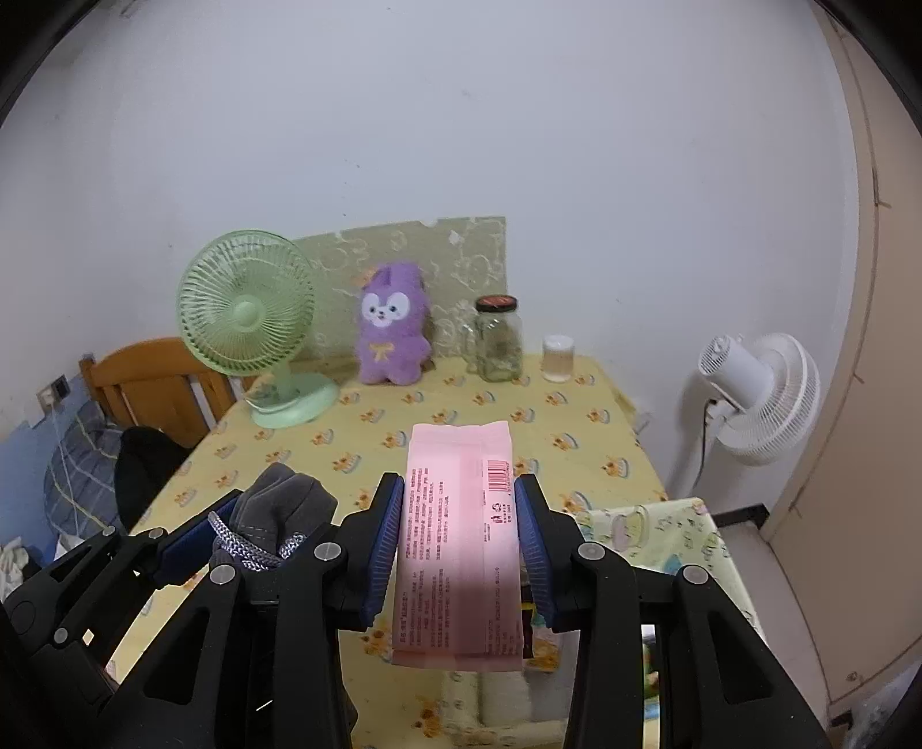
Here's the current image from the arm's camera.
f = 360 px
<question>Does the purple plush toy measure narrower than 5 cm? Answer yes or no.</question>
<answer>no</answer>
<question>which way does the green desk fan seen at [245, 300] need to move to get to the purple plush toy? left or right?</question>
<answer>right</answer>
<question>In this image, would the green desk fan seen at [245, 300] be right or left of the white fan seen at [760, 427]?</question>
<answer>left</answer>
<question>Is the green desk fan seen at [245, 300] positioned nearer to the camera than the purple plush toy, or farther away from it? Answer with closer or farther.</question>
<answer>closer</answer>
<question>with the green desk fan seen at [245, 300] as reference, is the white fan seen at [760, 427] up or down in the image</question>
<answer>down</answer>
